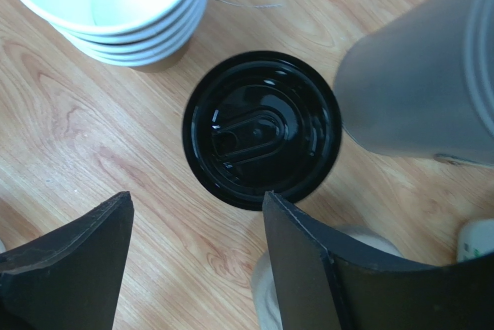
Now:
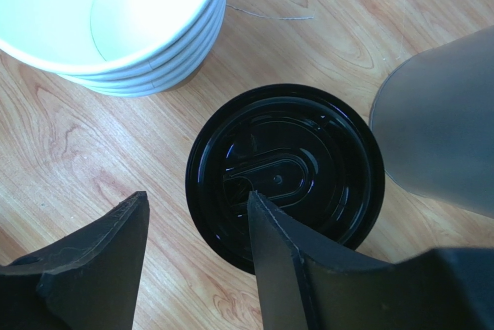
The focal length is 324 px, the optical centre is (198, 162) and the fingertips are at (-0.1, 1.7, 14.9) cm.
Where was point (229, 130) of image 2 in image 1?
[215, 91]
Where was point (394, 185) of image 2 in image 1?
[354, 143]
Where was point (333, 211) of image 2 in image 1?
[304, 156]
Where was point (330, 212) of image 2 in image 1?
[301, 157]
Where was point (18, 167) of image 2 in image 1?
[23, 147]
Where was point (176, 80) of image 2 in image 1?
[164, 54]
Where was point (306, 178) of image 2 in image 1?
[280, 130]
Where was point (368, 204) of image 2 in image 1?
[330, 149]
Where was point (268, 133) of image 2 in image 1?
[246, 94]
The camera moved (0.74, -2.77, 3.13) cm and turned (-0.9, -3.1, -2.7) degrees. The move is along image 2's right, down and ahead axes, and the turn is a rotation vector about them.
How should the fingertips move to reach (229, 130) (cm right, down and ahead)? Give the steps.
In image 1: (215, 91)
Lens distortion: small
With the camera's turn undone = (215, 91) rotated by (0.9, 3.1, 2.7) degrees = (236, 87)
Parallax in y = 87 − 130 = -43 px
Pixels from centre = 87 − 162 = -75 px
Depth = (focal length × move down − pixels from centre × move ahead) / parallax = (324 × (-2.77) − (-75) × 3.13) / (-43) = (-897.48 − (-234.75)) / (-43) = -662.73 / (-43) = 15.4 cm
Right of the camera = (x − centre x) × depth / focal length = (229 − 198) × 15.4 / 324 = 1.5 cm
Down from the camera = (y − centre y) × depth / focal length = (130 − 162) × 15.4 / 324 = -1.5 cm
Offset = (right, down, depth) − fingertips = (1.5, -1.5, 15.4) − (-0.1, 1.7, 14.9) = (1.6, -3.2, 0.5) cm
Between the fingers? no
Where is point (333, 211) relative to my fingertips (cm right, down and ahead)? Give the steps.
In image 1: (304, 156)
Lens distortion: small
With the camera's turn undone = (304, 156) rotated by (0.9, 3.1, 2.7) degrees = (324, 156)
Parallax in y = 156 − 211 = -55 px
Pixels from centre = 156 − 162 = -6 px
Depth = (focal length × move down − pixels from centre × move ahead) / parallax = (324 × (-2.77) − (-6) × 3.13) / (-55) = (-897.48 − (-18.78)) / (-55) = -878.7 / (-55) = 16.0 cm
Right of the camera = (x − centre x) × depth / focal length = (333 − 198) × 16.0 / 324 = 6.7 cm
Down from the camera = (y − centre y) × depth / focal length = (211 − 162) × 16.0 / 324 = 2.4 cm
Offset = (right, down, depth) − fingertips = (6.7, 2.4, 16.0) − (-0.1, 1.7, 14.9) = (6.8, 0.7, 1.1) cm
Between the fingers? no
